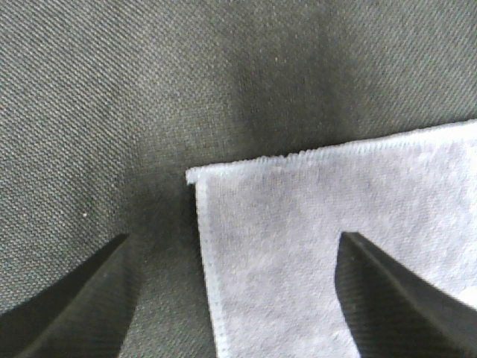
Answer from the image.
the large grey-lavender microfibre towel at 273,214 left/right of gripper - right
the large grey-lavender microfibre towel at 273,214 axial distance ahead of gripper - 0.037 metres
